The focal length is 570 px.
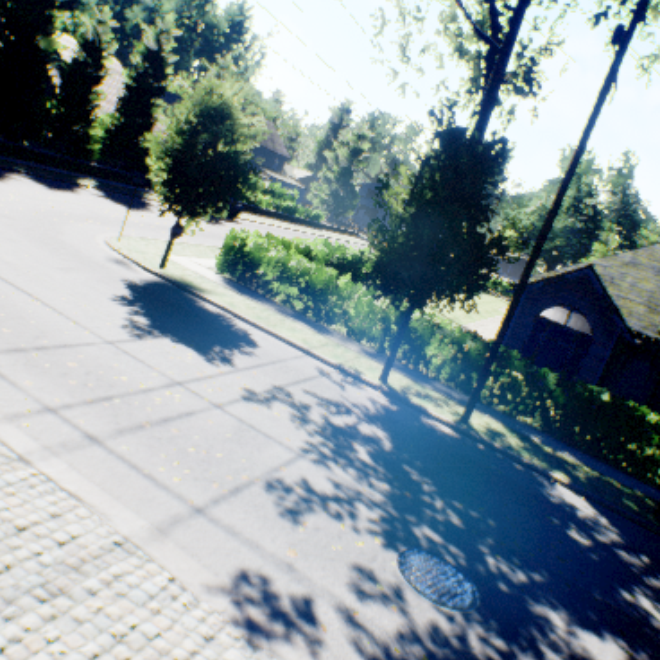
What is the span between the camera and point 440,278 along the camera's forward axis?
1458 centimetres

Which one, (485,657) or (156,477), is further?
(156,477)

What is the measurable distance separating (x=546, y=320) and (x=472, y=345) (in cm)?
921

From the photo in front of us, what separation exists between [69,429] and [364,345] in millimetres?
11534

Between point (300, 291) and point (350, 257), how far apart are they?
35.8ft

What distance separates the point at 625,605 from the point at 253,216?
42.9 meters

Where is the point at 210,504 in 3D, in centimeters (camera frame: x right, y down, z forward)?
(-150, 218, 763)

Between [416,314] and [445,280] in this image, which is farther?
[416,314]

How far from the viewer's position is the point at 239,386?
11.7 meters

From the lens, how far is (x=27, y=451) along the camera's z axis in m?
7.30

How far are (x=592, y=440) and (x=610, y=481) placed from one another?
151 centimetres

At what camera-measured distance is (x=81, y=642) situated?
5083 millimetres

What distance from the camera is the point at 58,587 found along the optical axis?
5521 millimetres

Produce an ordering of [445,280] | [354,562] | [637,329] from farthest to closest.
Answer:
[637,329] > [445,280] > [354,562]

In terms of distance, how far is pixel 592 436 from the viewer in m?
15.7

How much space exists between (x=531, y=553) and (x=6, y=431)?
7962 mm

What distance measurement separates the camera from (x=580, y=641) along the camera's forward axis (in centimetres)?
775

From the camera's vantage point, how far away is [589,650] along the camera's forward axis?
25.1ft

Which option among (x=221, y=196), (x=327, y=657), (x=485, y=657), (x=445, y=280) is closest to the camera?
(x=327, y=657)

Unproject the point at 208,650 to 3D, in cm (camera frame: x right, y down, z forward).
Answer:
(-107, 284, 551)

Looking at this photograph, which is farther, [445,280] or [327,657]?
[445,280]

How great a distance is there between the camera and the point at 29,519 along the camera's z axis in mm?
6191

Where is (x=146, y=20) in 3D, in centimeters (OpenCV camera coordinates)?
(-2475, -4202, 7493)
